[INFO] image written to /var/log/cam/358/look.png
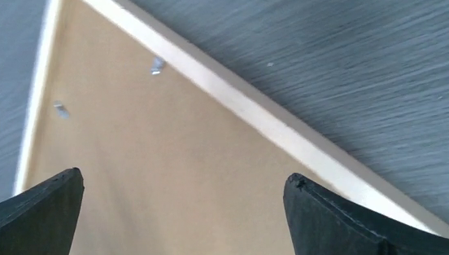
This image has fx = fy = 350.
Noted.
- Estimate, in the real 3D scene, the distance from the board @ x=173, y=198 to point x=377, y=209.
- 162 millimeters
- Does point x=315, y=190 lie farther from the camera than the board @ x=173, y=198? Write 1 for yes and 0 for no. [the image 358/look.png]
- 0
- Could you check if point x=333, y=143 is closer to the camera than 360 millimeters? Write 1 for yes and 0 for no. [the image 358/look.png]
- 1
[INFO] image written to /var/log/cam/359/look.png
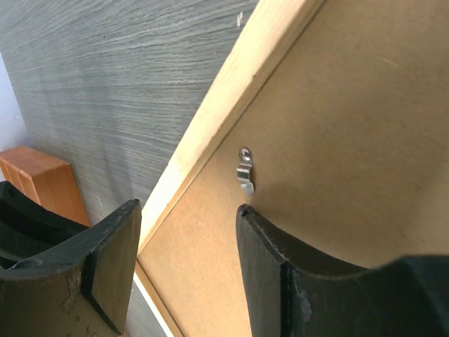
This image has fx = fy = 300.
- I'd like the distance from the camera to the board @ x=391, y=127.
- 101 millimeters
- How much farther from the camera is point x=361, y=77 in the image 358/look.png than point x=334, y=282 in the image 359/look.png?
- 159 millimeters
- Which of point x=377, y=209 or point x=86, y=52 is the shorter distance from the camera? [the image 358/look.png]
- Point x=377, y=209
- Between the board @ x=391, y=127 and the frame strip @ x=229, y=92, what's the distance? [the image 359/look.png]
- 59 millimeters
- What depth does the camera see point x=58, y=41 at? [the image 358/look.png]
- 328 millimeters
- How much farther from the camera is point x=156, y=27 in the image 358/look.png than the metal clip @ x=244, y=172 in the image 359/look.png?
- 115 millimeters
